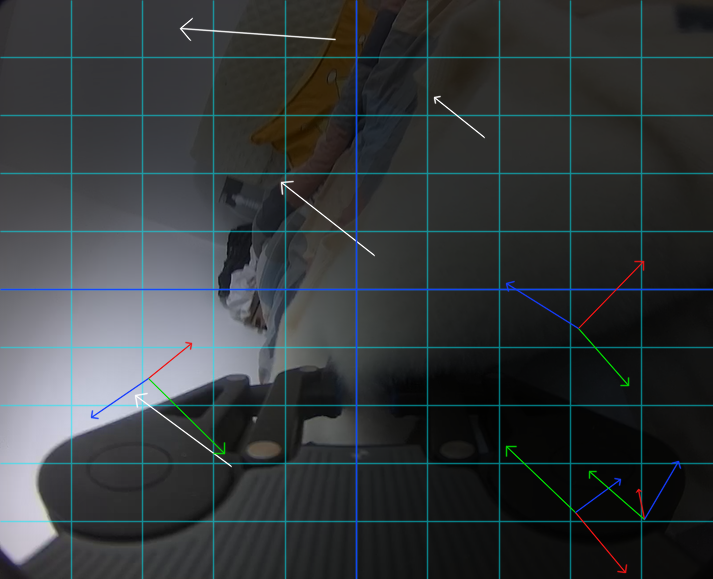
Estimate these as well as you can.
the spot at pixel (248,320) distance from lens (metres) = 1.45
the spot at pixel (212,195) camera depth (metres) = 1.51
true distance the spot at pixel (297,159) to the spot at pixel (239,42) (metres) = 0.54
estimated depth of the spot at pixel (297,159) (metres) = 1.08
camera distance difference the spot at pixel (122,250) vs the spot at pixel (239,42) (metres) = 0.40
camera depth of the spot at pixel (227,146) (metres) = 1.24
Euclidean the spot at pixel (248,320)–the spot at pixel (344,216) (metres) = 1.00
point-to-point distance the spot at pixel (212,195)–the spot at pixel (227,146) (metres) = 0.35
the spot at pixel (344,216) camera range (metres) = 0.64
